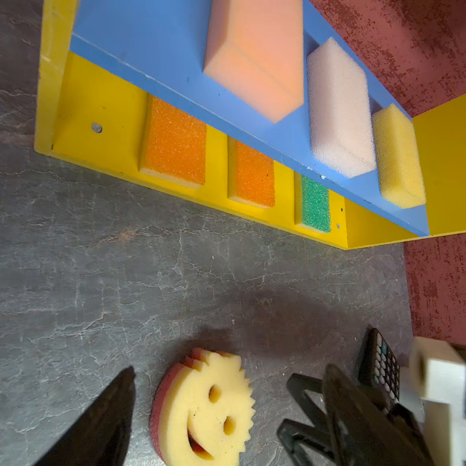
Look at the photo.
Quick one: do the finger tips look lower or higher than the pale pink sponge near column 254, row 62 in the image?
lower
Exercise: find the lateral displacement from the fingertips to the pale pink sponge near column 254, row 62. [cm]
right by 1.8
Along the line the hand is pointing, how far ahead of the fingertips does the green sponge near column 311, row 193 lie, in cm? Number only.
34.8
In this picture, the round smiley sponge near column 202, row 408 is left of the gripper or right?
left
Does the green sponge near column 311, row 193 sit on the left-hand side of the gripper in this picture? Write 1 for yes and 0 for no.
0
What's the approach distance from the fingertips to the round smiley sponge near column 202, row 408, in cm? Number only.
9.0
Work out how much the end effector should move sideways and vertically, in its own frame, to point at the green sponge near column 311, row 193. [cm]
right by 13.9 and down by 5.3
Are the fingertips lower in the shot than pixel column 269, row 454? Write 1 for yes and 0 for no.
0
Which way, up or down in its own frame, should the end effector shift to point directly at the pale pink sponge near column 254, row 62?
up
